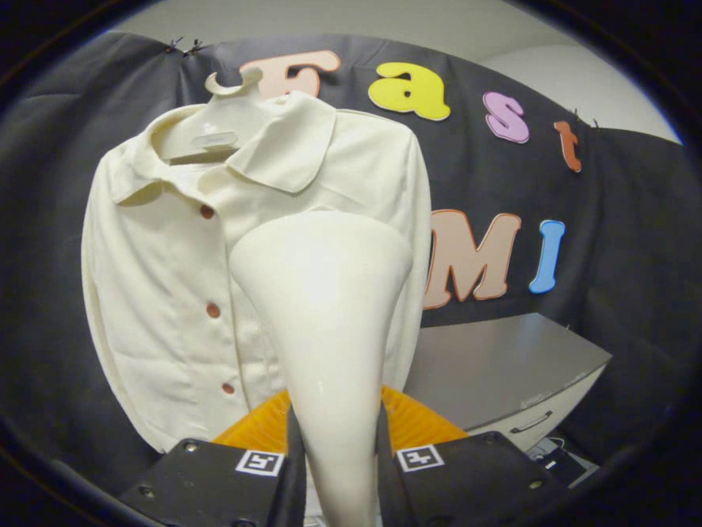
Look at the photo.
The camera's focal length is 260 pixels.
1. How far away from the viewer does the cream button-up shirt at x=168, y=284 sit (inches)? Leave out the unit.
7.8
2. Length of the straight line joining point x=517, y=213 and the grey cabinet at x=502, y=372 (inches)? Leave out the unit.
21.0
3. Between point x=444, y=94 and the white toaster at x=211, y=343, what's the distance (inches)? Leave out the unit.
White toaster not visible.
